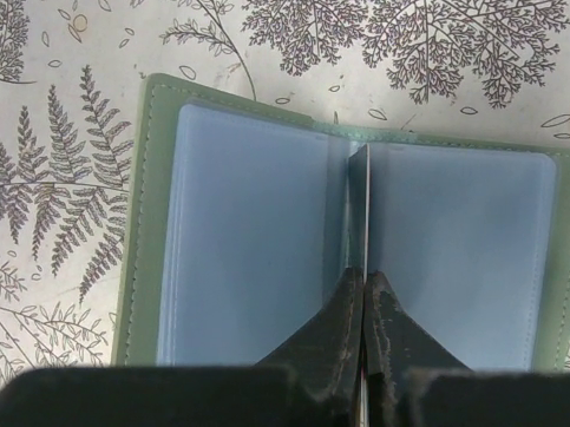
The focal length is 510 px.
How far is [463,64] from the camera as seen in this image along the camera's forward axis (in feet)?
0.564

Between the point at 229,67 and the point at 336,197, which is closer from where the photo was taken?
the point at 336,197

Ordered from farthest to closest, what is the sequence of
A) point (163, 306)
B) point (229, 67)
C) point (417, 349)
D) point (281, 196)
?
1. point (229, 67)
2. point (281, 196)
3. point (163, 306)
4. point (417, 349)

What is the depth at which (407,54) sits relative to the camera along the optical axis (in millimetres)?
180

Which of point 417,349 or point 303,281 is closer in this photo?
point 417,349

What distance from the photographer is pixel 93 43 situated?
23.5cm

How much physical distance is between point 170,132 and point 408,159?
75mm

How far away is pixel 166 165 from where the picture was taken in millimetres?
147

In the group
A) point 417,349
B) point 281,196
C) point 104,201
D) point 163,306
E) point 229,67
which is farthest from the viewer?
point 104,201

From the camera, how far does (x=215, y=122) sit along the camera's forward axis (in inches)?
5.96

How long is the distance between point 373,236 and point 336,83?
0.061 meters

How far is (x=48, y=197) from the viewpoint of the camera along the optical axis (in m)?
0.245

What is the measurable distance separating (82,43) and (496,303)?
0.202 m

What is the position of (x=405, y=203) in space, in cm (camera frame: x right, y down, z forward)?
(4.0, -0.3, 16.7)

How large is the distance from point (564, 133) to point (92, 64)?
0.194m

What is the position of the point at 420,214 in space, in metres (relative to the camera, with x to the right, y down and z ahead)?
(0.045, 0.000, 0.165)

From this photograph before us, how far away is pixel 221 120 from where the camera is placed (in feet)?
0.503

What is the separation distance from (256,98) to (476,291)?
0.363 ft

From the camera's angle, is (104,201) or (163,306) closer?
(163,306)

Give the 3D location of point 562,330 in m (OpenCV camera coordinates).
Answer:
(0.089, 0.038, 0.152)

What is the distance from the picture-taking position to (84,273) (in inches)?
9.34

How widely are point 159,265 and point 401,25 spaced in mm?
117

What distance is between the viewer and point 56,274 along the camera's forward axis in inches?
9.59
